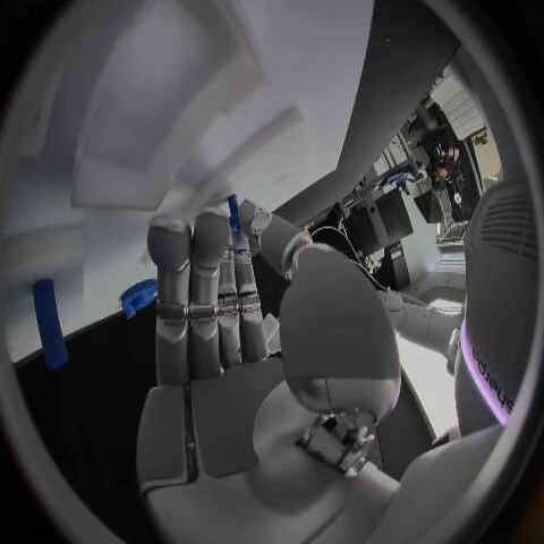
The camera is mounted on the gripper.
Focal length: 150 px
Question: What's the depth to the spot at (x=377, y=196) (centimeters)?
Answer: roughly 91.5 centimeters

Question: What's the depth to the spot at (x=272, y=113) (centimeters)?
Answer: roughly 6.8 centimeters

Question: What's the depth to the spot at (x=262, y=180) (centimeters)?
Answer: roughly 13.1 centimeters

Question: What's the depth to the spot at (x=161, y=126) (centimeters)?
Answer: roughly 4.2 centimeters

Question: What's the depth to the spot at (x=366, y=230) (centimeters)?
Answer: roughly 100.6 centimeters

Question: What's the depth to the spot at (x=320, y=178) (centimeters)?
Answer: roughly 20.9 centimeters

